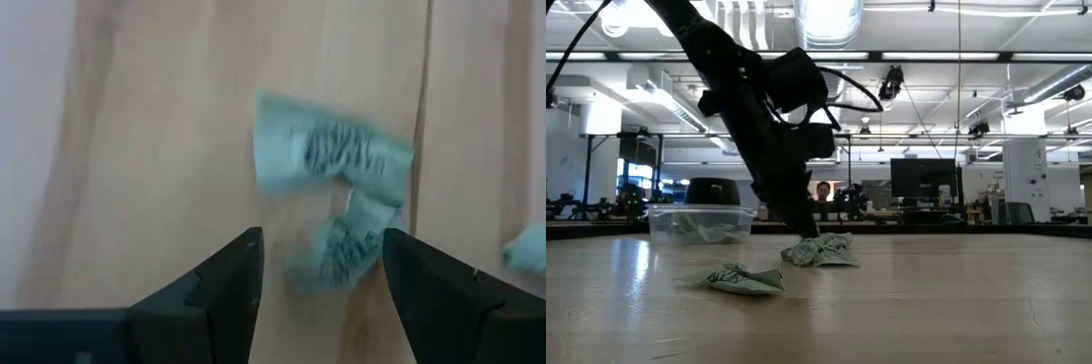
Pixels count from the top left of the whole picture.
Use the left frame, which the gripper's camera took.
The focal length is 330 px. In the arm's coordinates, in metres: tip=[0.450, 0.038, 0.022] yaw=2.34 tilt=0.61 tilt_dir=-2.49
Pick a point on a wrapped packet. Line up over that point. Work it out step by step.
Wrapped packet: pixel (335, 150)
Going straight down, the gripper lands at: (325, 242)
Gap right in the picture ≈ 0.003 m
Gap up in the picture ≈ 0.030 m
Picture right, in the arm's axes = (cos(yaw), sin(yaw)) = (cos(2.34), sin(2.34)) = (-0.696, 0.718)
Picture up, in the arm's axes = (-sin(yaw), cos(yaw)) = (-0.718, -0.696)
Move = gap right × picture right + gap up × picture up = 0.003 × (-0.696, 0.718) + 0.030 × (-0.718, -0.696) = (-0.024, -0.019) m
Target = tip + move = (0.450, 0.038) + (-0.024, -0.019) = (0.426, 0.019) m
Distance to move = √((-0.024)² + (-0.019)²) = 0.031 m
Lined up already (within 0.02 m)? 0.031 ≥ 0.02, so no
